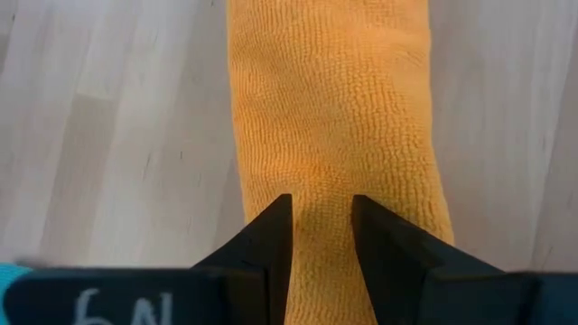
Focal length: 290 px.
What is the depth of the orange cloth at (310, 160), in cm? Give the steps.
Real size ≈ 7.8 cm
Opposite edges: (239, 168), (432, 147)
Apparent size = √((432 − 239)² + (168 − 147)²) = 194 px
Depth = focal length × real size ÷ apparent size = 290 × 7.8 ÷ 194 = 11.7 cm
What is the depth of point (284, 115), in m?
0.123
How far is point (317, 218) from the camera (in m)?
0.113
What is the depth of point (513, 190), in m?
0.114
